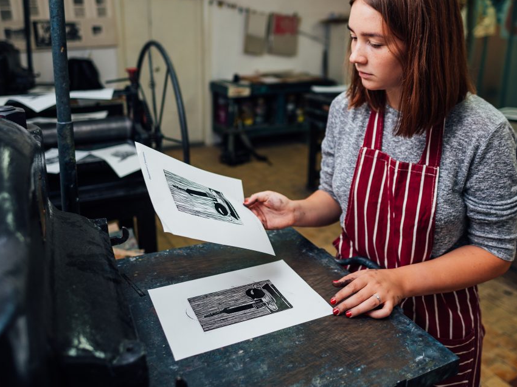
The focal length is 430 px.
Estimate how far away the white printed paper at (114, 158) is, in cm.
176.7
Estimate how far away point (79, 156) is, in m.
1.701
